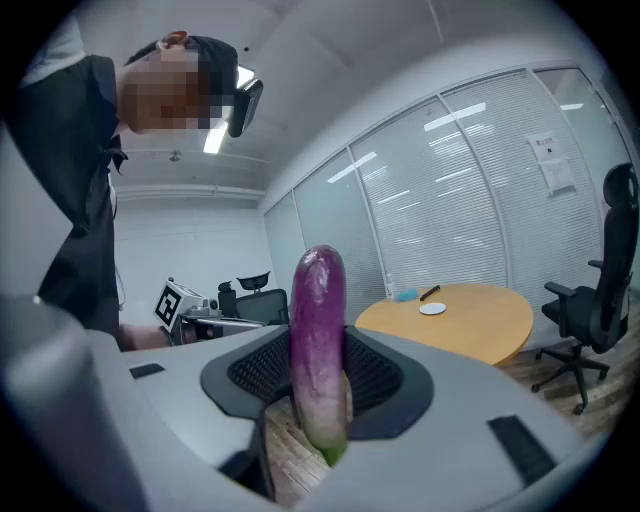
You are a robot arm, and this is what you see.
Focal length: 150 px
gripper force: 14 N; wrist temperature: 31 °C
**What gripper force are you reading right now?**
14 N

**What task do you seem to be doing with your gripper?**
Gripping or handling an eggplant

**Find the distance between the point at x=205, y=136 and the camera. Answer in m. Roughly is fine. Just the number.**
1.8

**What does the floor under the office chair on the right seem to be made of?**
It seems to be made of wood or wood-look planks.

**Check which of the point at x=251, y=145 and the point at x=237, y=198 is farther from the camera.**
point at x=237, y=198

**What's the camera depth reading for the eggplant located at x=320, y=345 (m)? Roughly is fine. Just the number.**
0.1

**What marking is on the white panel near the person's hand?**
A black-and-white square marker pattern

**Estimate depth: the small white dish located at x=433, y=309. Answer in m. Roughly is fine. Just the number.**
0.7

